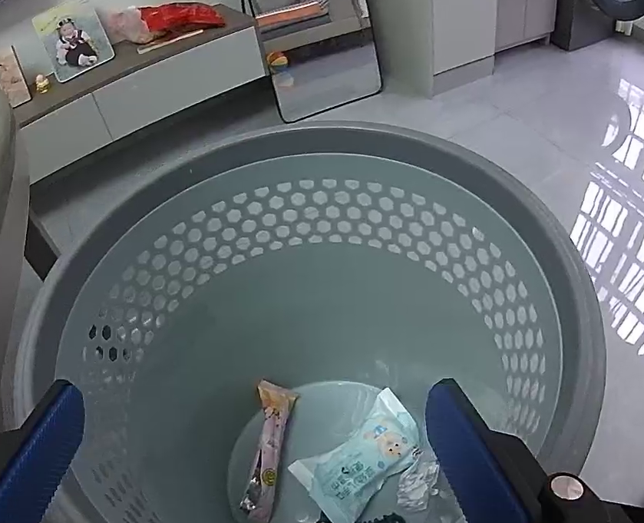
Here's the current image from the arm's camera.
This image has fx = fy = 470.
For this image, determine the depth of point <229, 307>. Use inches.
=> About 13.3 inches.
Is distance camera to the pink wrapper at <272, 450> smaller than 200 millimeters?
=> No.
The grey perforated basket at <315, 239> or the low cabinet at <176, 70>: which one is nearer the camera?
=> The grey perforated basket is closest.
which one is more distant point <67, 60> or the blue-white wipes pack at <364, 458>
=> It's point <67, 60>.
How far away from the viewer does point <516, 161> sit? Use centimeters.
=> 134.1 centimeters.
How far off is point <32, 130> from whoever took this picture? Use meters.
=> Close to 1.125 meters.
